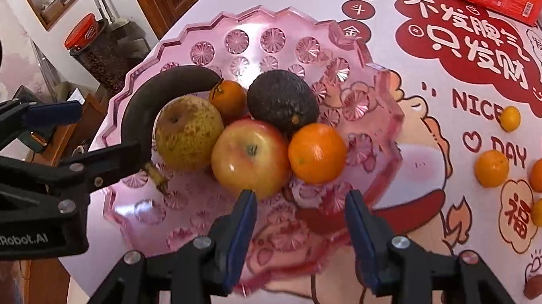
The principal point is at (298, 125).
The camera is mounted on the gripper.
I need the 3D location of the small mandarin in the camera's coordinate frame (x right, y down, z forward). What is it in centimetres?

(-7.1, -3.2, 23.3)

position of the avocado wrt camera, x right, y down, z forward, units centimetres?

(-1.5, -2.6, 19.4)

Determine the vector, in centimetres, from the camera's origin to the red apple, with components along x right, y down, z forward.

(-3.7, 1.8, 17.7)

